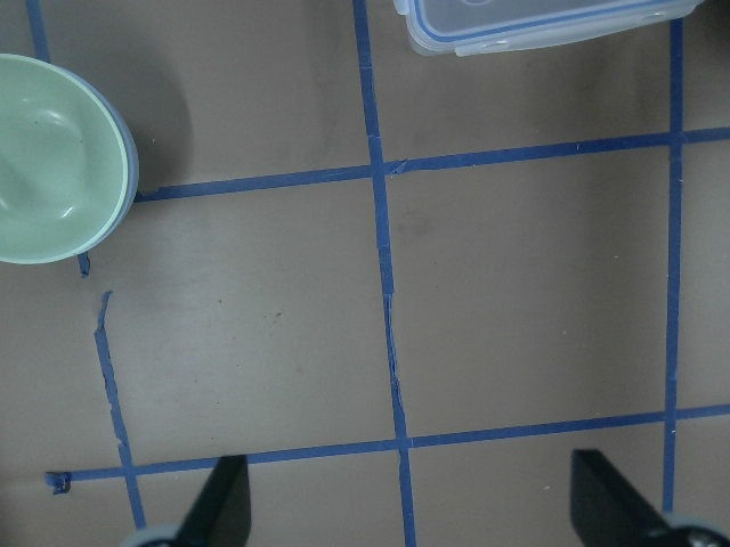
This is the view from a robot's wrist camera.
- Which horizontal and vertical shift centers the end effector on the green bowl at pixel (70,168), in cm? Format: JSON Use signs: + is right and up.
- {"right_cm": -24.4, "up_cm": 11.1}
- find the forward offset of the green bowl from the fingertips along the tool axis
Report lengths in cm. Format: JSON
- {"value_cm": 26.6}
